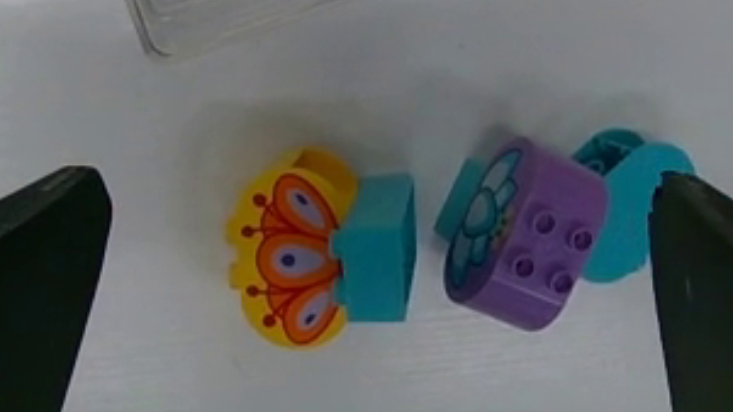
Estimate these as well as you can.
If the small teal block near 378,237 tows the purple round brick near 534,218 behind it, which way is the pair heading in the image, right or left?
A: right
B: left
B
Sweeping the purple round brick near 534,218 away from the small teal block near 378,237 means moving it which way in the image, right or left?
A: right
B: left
A
